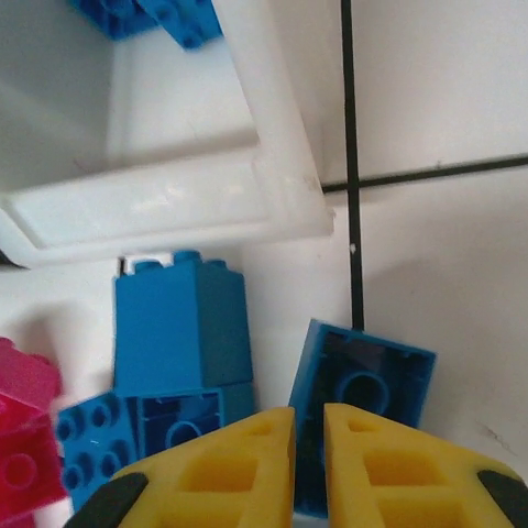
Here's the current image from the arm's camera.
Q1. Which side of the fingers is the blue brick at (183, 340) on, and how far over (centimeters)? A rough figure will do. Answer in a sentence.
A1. Measured sideways from the fingers, the position of the blue brick at (183, 340) is 4 cm to the left.

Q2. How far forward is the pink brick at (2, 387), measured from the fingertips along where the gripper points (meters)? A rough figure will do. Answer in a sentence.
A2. In the gripper's forward direction, the gap from the tips to the pink brick at (2, 387) measures 0.05 m.

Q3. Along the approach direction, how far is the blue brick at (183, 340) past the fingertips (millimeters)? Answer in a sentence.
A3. The approach depth from the fingertips to the blue brick at (183, 340) is about 36 mm.

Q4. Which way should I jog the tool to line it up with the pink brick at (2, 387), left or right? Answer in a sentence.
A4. From the hand's current position, the pink brick at (2, 387) is to the left.

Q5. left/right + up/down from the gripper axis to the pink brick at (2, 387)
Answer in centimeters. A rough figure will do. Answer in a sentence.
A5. To center the pink brick at (2, 387) on the tool axis, the gripper moves 11 cm to the left and 4 cm down.

